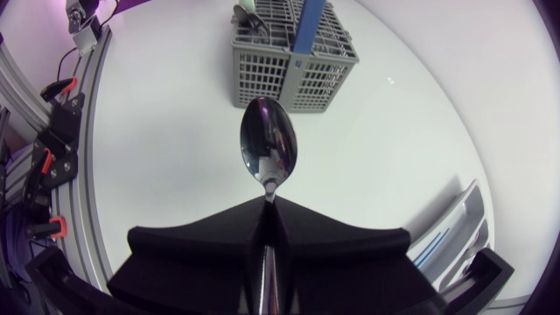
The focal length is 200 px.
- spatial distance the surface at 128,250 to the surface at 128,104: 23.2 cm.
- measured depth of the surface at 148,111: 26.9 cm.
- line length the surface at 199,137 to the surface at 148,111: 10.6 cm.
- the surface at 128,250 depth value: 18.3 cm.
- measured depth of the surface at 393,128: 32.6 cm.
